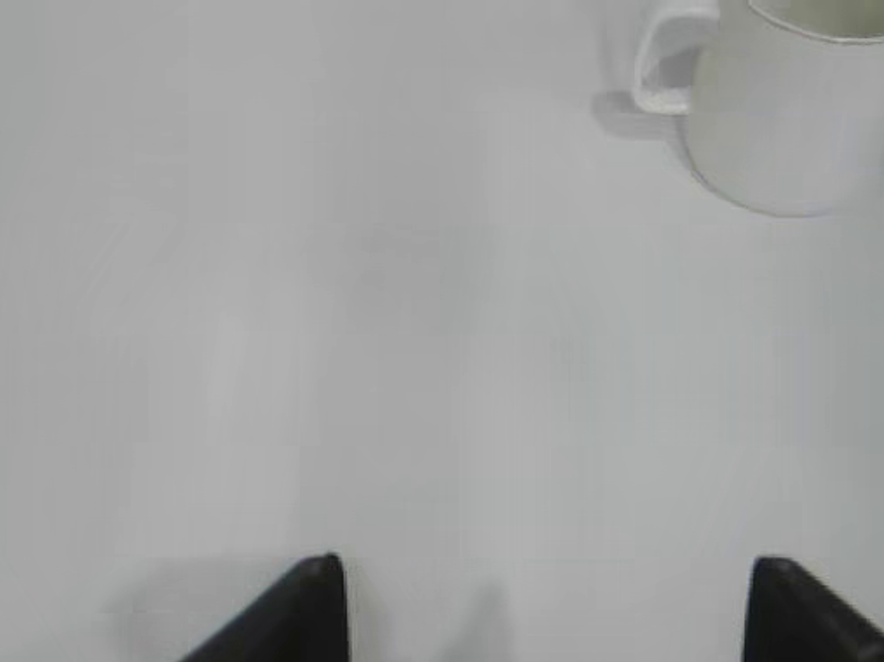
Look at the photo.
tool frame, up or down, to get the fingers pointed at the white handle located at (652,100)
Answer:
up
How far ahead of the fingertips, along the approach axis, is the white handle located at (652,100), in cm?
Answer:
30.7 centimetres
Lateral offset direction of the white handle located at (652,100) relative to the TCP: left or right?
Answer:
right
